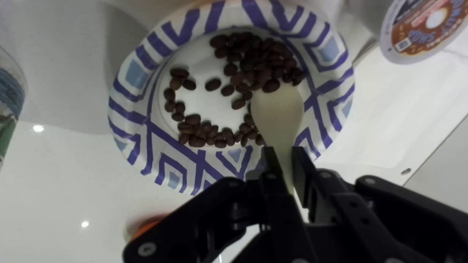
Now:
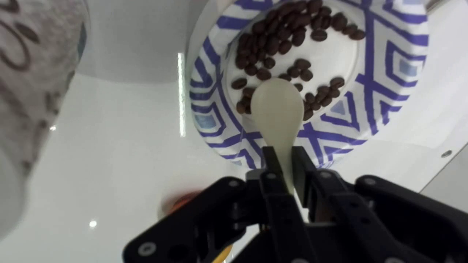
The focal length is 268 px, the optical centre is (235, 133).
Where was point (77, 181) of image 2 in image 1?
[38, 211]
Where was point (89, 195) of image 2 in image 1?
[51, 222]
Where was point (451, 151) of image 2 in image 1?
[410, 169]
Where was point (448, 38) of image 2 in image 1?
[389, 73]
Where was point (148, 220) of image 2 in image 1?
[116, 242]
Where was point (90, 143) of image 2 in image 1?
[45, 178]
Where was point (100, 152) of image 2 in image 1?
[57, 185]
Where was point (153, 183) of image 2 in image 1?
[115, 209]
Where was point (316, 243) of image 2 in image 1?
on the gripper
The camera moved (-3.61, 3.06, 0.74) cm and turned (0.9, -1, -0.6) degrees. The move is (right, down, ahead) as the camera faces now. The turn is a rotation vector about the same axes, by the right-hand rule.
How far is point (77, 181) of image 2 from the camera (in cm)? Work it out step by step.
In image 1: (38, 211)
Lens distortion: small
Without the rotation = (38, 211) rotated by (-0.9, 1, 0.6) degrees = (43, 213)
Disparity in x = 43 - 77 = -34 px
Pixels from centre = 43 - 235 = -192 px
Depth = (focal length * move right - pixels from centre * move ahead) / disparity = (268 * (-3.61) - (-192) * 0.74) / (-34) = (-967.48 - (-142.08)) / (-34) = -825.4 / (-34) = 24.3 cm
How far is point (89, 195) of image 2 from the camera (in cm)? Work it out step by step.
In image 1: (51, 222)
Lens distortion: small
Without the rotation = (51, 222) rotated by (-0.9, 1, 0.6) degrees = (56, 224)
Disparity in x = 56 - 89 = -33 px
Pixels from centre = 56 - 235 = -179 px
Depth = (focal length * move right - pixels from centre * move ahead) / disparity = (268 * (-3.61) - (-179) * 0.74) / (-33) = (-967.48 - (-132.46)) / (-33) = -835.02 / (-33) = 25.3 cm
